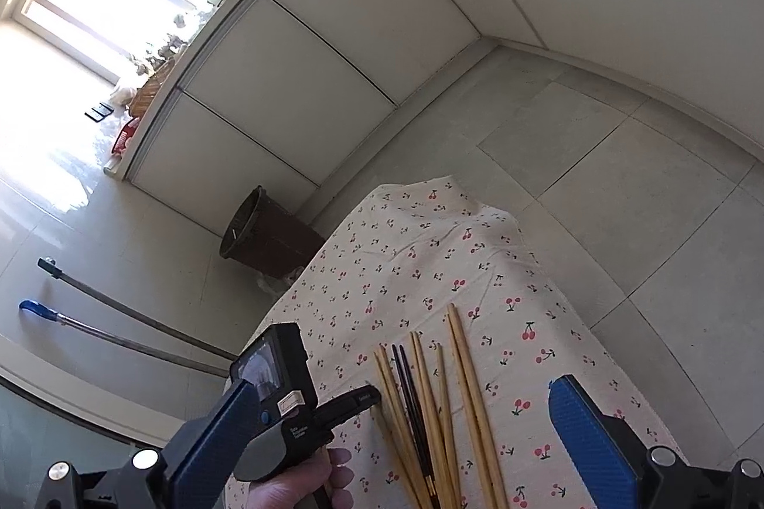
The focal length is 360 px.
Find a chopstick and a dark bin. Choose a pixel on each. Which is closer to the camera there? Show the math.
Chopstick: at (471, 385), depth ≈ 31.6 cm
Dark bin: at (263, 236), depth ≈ 103.5 cm
Compare the depths: 31.6 < 103.5
Closer: chopstick
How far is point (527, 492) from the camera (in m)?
0.24
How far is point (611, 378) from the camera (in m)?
0.25
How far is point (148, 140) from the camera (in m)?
0.94
